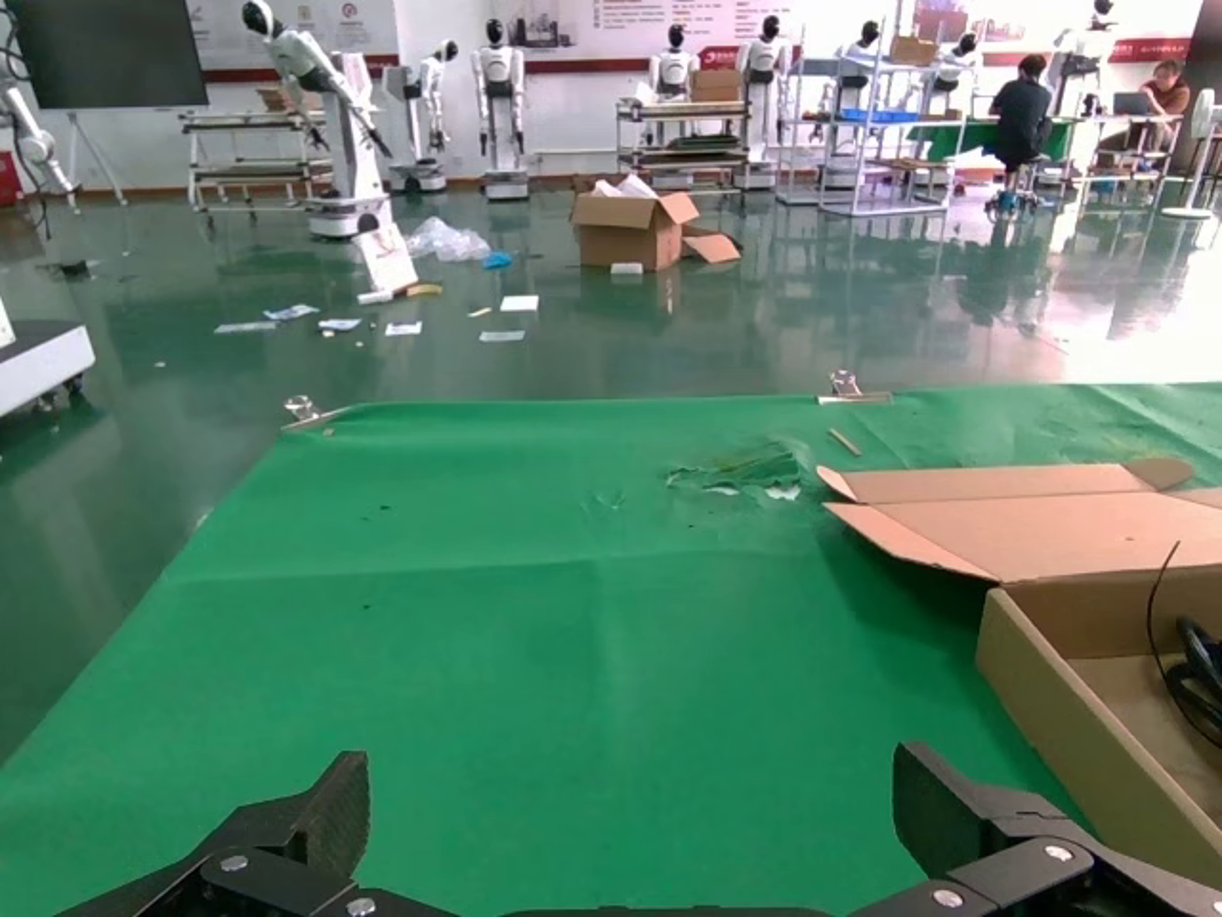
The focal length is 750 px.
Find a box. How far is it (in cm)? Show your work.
Location: (711, 85)
Edge pixels: (694, 85), (741, 85)
Size in the image = 741 - 694 = 47 px
Actual size: about 31.5 cm
Depth = focal length * actual size / size in the image = 750 * 31.5 / 47 = 502.7 cm
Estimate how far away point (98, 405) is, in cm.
255.4
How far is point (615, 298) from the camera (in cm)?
360.8
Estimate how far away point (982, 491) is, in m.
0.588
